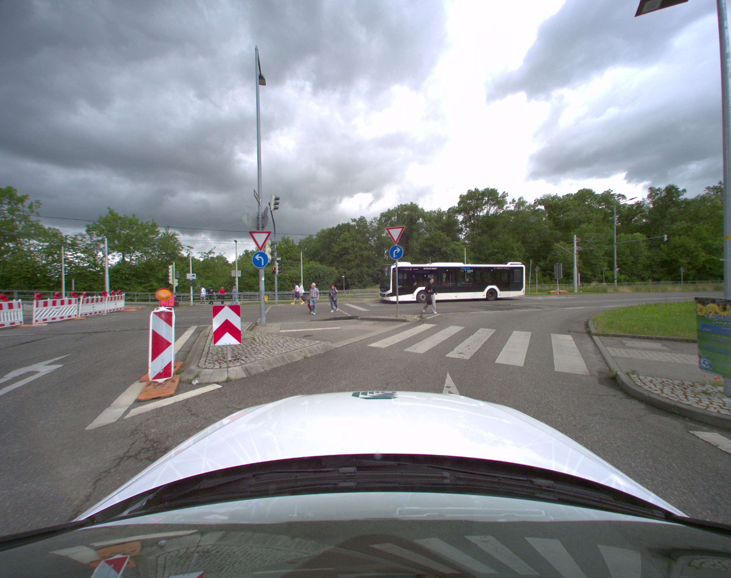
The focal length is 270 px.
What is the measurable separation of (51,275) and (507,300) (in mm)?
45679

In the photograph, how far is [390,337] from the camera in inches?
310

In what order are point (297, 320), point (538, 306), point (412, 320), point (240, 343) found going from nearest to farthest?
1. point (240, 343)
2. point (412, 320)
3. point (297, 320)
4. point (538, 306)

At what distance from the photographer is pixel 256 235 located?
10.0 m

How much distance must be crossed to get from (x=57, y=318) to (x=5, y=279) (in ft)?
96.6

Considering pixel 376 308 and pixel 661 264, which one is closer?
pixel 376 308

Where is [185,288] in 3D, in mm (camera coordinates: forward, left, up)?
(33633, 22794, -85)

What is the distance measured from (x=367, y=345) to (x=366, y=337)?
79 cm

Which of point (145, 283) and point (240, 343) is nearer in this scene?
point (240, 343)

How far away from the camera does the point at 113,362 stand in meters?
5.64

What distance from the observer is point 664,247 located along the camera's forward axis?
56820mm

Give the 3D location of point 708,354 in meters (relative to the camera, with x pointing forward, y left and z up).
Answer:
(3.58, -4.43, -0.86)

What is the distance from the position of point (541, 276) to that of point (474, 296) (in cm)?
4181

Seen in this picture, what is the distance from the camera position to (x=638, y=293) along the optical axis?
28534 mm

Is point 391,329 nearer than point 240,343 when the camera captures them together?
No

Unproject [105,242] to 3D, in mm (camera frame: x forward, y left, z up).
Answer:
(29699, 28737, 4770)

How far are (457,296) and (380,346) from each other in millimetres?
15483

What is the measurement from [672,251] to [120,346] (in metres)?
84.2

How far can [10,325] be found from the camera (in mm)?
10242

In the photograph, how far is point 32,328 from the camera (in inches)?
420

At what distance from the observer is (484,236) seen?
67.5 m

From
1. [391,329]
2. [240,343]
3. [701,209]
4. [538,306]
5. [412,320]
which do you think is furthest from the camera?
[701,209]

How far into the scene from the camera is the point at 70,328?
10.6 metres
